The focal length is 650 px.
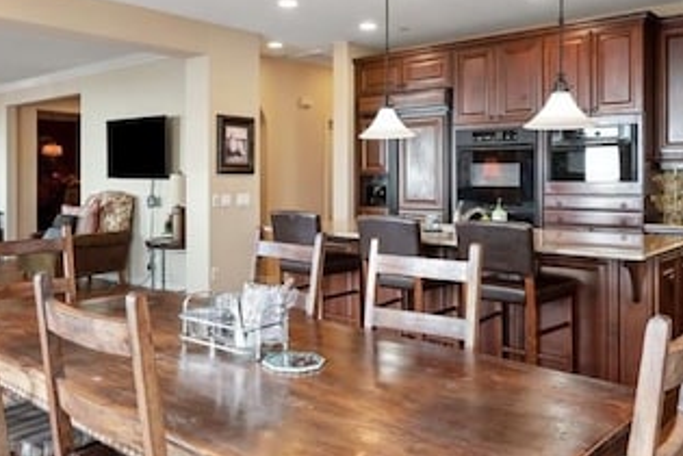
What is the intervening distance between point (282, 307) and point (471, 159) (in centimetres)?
432

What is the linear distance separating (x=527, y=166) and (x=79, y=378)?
15.4ft

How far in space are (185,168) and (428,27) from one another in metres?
2.71

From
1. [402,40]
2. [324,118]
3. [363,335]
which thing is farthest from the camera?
[324,118]

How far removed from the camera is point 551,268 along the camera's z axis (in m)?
3.74

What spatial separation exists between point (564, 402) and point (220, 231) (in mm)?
4757

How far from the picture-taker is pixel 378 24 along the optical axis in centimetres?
589

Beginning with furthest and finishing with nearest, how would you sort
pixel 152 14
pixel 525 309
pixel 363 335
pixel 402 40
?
pixel 402 40, pixel 152 14, pixel 525 309, pixel 363 335

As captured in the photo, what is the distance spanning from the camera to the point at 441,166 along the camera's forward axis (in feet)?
20.0

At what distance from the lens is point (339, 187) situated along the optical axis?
21.9 ft

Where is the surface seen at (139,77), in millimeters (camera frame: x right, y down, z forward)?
(-2339, -1747, 7272)

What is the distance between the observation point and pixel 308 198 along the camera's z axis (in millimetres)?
7871

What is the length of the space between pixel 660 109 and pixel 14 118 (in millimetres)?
8505

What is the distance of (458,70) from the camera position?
5967mm

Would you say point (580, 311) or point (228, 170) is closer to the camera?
point (580, 311)

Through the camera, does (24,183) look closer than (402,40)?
No

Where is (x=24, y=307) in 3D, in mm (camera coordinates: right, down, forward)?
(-1259, 312, 2504)

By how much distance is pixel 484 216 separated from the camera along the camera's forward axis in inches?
194

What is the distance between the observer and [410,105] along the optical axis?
6238 millimetres

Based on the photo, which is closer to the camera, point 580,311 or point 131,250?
point 580,311

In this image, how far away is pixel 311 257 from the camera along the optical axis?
8.38 ft

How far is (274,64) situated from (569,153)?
11.4 feet

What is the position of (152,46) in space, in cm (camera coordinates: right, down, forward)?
(-160, -154, 533)
